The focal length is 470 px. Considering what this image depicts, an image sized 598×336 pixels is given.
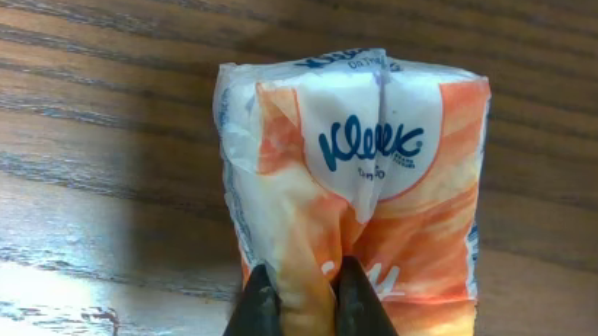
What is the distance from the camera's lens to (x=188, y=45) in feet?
0.32

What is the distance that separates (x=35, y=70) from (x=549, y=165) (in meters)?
0.12

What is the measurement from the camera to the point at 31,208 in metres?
0.10

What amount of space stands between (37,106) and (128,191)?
0.98 inches

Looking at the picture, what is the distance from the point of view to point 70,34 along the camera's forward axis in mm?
92

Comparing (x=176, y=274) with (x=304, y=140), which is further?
(x=176, y=274)

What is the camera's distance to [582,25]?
0.12m

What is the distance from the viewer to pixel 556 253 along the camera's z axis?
12.6 cm

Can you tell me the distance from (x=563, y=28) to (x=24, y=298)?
5.48 inches

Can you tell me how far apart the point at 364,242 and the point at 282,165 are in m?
0.02

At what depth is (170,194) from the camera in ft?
0.34

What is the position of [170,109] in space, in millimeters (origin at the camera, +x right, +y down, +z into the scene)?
(-27, -12, 99)

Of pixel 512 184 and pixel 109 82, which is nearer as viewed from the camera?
pixel 109 82

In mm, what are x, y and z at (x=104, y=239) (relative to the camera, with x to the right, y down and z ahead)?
(-41, 15, 101)

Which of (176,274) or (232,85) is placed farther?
(176,274)

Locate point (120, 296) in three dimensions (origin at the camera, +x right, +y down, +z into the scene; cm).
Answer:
(-3.9, 2.7, 10.3)

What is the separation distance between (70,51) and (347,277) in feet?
0.23

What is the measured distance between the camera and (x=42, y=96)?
9.3 centimetres

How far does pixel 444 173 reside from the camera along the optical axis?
88 millimetres

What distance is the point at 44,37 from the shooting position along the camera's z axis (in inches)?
3.60

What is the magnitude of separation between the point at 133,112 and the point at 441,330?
77 millimetres
